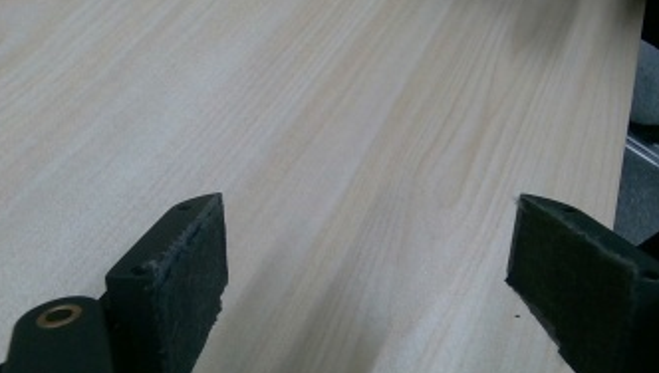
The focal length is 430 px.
pixel [626, 86] z-depth (centimetres): 23.2
3D dist pixel [427, 310] to pixel [461, 165] (centimetres): 6.3
range to pixel [124, 100] (centimetres): 14.7
distance between pixel [507, 195] and pixel [124, 100] (centimetres): 14.8
pixel [580, 338] to pixel [626, 86] dist (centimetres): 20.9
estimated depth of pixel [461, 165] (centimetres): 17.4
